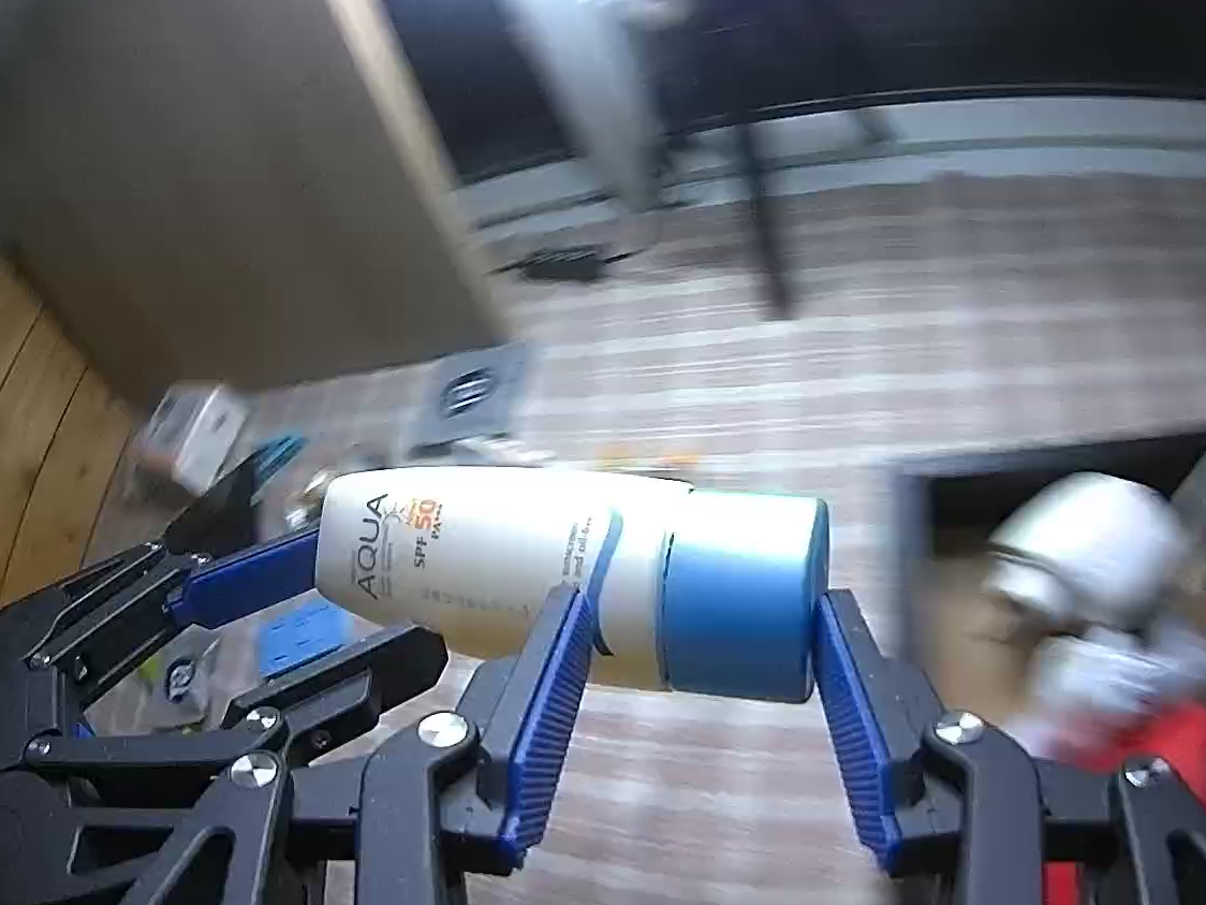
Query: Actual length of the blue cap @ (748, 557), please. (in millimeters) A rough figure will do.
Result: 38
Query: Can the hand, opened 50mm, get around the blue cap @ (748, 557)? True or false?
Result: true
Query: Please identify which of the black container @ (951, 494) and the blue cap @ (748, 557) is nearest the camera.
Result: blue cap
